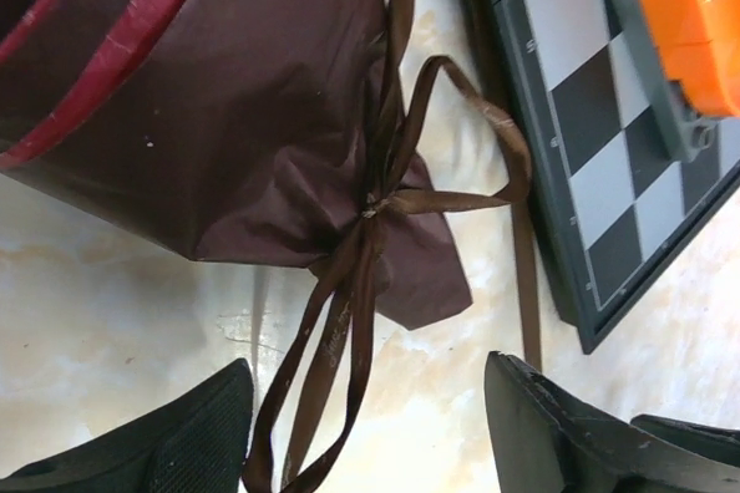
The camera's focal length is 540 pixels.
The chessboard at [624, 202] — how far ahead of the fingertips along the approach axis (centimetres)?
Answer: 9.9 centimetres in the pointing direction.
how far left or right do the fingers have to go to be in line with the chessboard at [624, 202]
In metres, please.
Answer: It's 0.107 metres to the right.
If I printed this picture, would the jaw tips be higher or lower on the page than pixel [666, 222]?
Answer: In the picture, the jaw tips appear lower than pixel [666, 222].
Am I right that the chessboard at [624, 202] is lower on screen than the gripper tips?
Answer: No.
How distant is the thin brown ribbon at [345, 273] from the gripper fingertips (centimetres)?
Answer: I estimate 2.8 centimetres.
